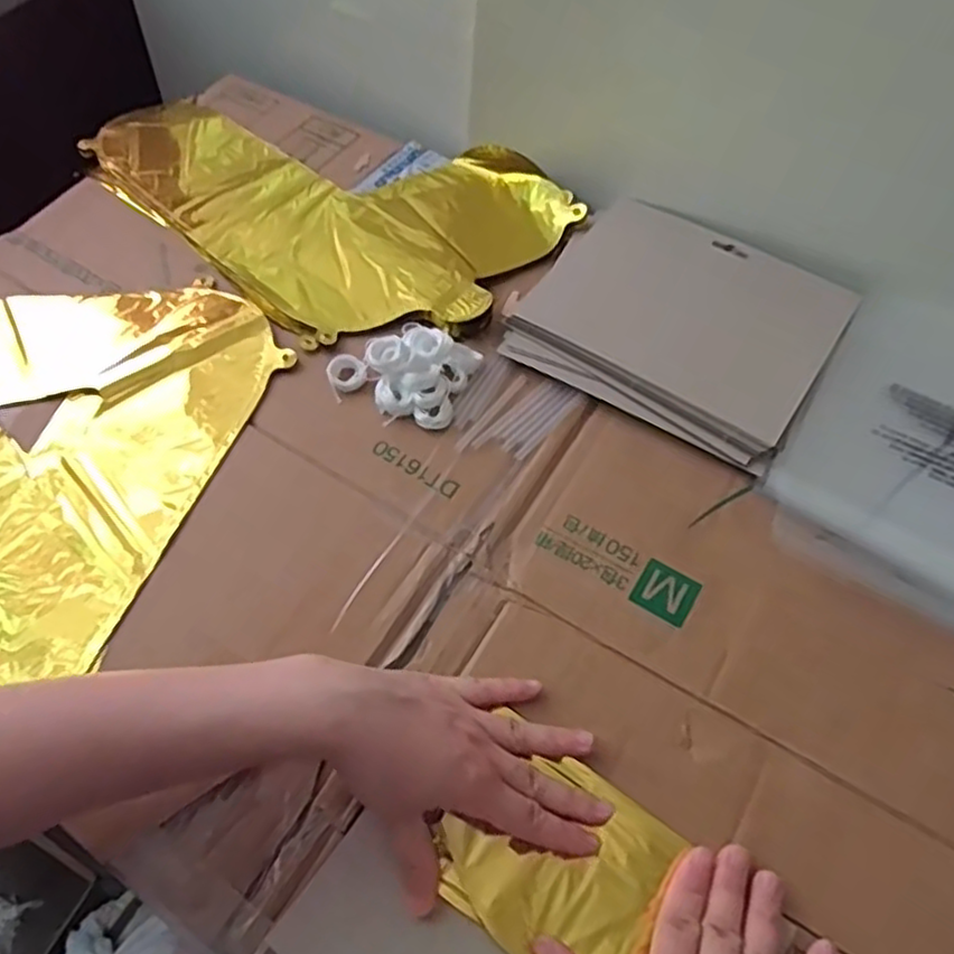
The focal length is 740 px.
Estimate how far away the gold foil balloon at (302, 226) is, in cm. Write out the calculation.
Endpoints: (81, 144), (586, 217)
Actual span ≈ 43.2 cm
Span in the image = √((586 − 81)² + (217 − 144)²) = 510 px
Distance from the camera = focal length × actual span ÷ span in the image = 740 × 43.2 ÷ 510 = 62.7 cm
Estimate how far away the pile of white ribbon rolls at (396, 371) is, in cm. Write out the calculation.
Endpoints: (330, 359), (454, 416)
Actual span ≈ 9.3 cm
Span in the image = √((454 − 330)² + (416 − 359)²) = 136 px
Distance from the camera = focal length × actual span ÷ span in the image = 740 × 9.3 ÷ 136 = 50.6 cm
